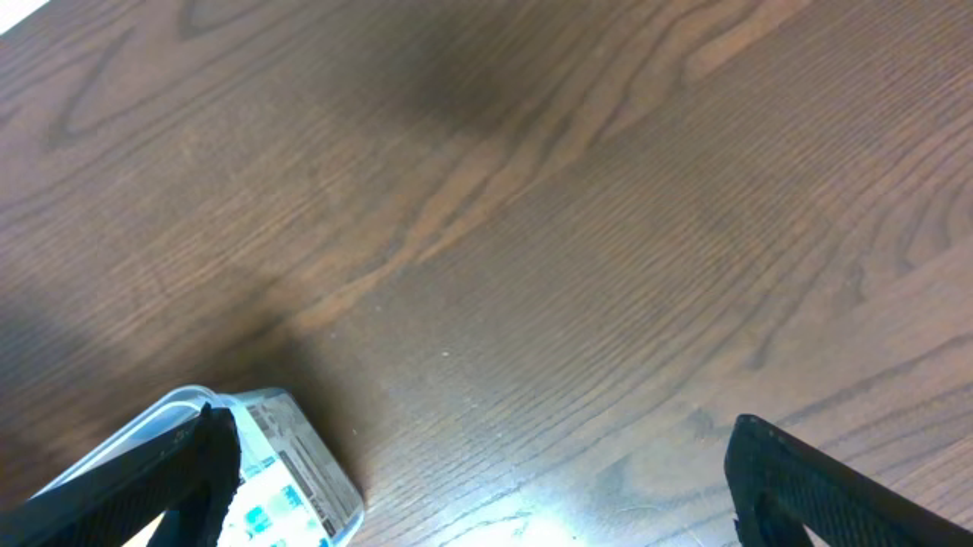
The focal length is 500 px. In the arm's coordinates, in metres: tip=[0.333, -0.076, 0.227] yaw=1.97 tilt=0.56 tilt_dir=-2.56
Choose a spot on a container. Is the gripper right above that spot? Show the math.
Container: pixel (295, 508)
Spot straight below the gripper: (523, 366)
Gap right in the image ~ -0.126 m
Gap up in the image ~ -0.077 m
Image right, in the arm's axes = (cos(yaw), sin(yaw)) = (cos(1.97), sin(1.97)) = (-0.389, 0.921)
Image up, in the arm's axes = (-sin(yaw), cos(yaw)) = (-0.921, -0.389)
Move = gap right * image right + gap up * image up = -0.126 * (-0.389, 0.921) + (-0.077) * (-0.921, -0.389) = (0.120, -0.086) m
Goal = tip + move = (0.333, -0.076) + (0.120, -0.086) = (0.453, -0.162) m
Distance to move = sqrt(0.120**2 + (-0.086)**2) = 0.148 m
Lined up (within 0.02 m)? 0.148 >= 0.02, so no
